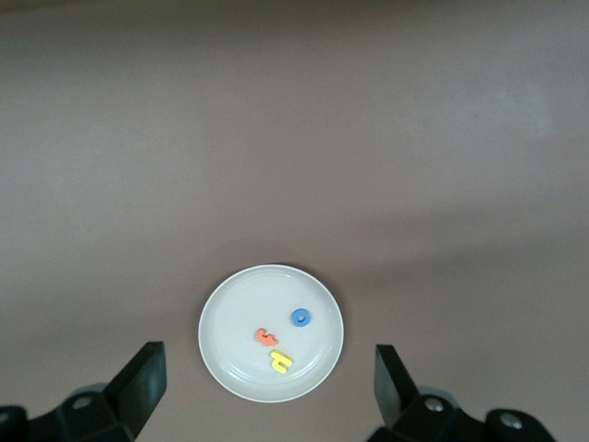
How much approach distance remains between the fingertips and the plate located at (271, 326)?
about 330 mm

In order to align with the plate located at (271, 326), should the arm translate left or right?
left

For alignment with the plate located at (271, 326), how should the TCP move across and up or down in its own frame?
left by 23 mm and down by 127 mm

